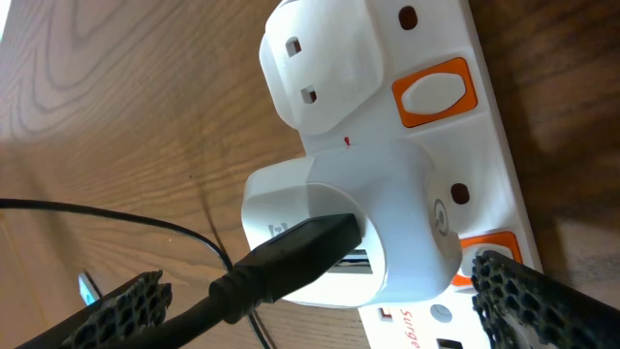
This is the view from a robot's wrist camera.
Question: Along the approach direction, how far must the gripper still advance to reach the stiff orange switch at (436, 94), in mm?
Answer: 24 millimeters

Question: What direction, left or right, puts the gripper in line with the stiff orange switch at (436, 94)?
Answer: Right

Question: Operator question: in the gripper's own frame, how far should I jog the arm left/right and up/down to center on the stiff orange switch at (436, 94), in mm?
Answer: Right by 39 millimeters, up by 53 millimeters

